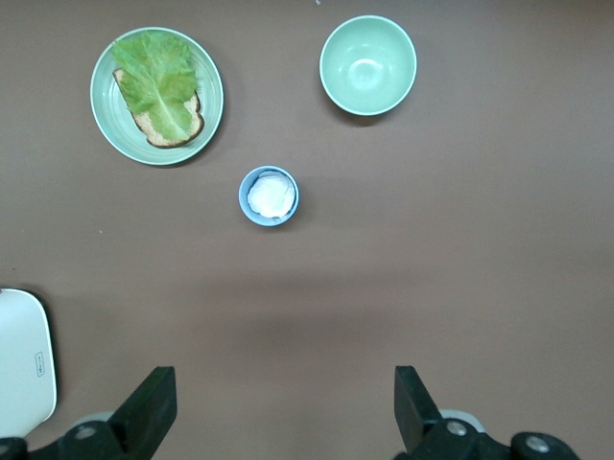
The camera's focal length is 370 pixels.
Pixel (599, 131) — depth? 22.6 in.
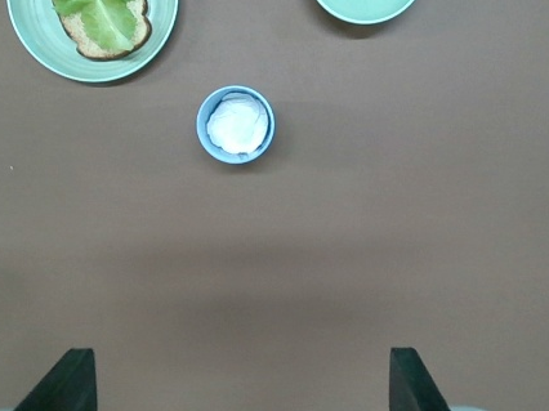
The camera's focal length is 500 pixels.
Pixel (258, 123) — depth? 22.2 in.
